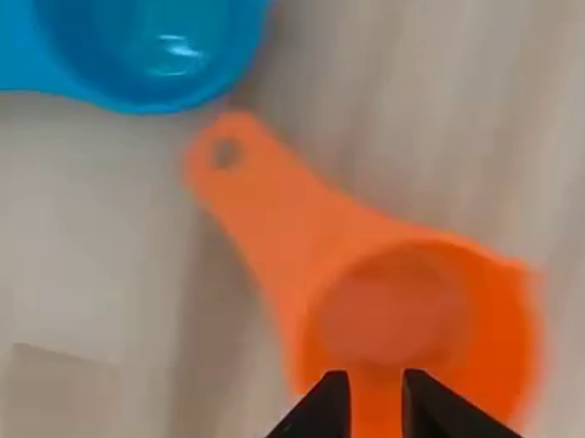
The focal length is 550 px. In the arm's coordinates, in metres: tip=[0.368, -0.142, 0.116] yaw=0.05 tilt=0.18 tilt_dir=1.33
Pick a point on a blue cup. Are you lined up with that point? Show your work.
Blue cup: at (142, 54)
Spot straight below the gripper: (339, 289)
Offset right in the image ≈ -0.067 m
Offset up in the image ≈ 0.083 m
Image right, in the arm's axes = (cos(yaw), sin(yaw)) = (cos(0.05), sin(0.05)) = (0.999, 0.050)
Image up, in the arm's axes = (-sin(yaw), cos(yaw)) = (-0.050, 0.999)
Move = offset right * image right + offset up * image up = -0.067 * (0.999, 0.050) + 0.083 * (-0.050, 0.999) = (-0.071, 0.080) m
Goal = tip + move = (0.368, -0.142) + (-0.071, 0.080) = (0.297, -0.062) m
Length of the move = sqrt((-0.071)^2 + 0.080^2) = 0.107 m
Lined up (within 0.02 m)? 0.107 >= 0.02, so no
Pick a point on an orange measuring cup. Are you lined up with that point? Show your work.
Orange measuring cup: at (394, 300)
Spot straight below the gripper: (339, 289)
Offset right in the image ≈ 0.022 m
Offset up in the image ≈ -0.005 m
Image right, in the arm's axes = (cos(yaw), sin(yaw)) = (cos(0.05), sin(0.05)) = (0.999, 0.050)
Image up, in the arm's axes = (-sin(yaw), cos(yaw)) = (-0.050, 0.999)
Move = offset right * image right + offset up * image up = 0.022 * (0.999, 0.050) + (-0.005) * (-0.050, 0.999) = (0.022, -0.004) m
Goal = tip + move = (0.368, -0.142) + (0.022, -0.004) = (0.390, -0.146) m
Length of the move = sqrt(0.022^2 + (-0.004)^2) = 0.022 m
Lined up (within 0.02 m)? 0.022 >= 0.02, so no
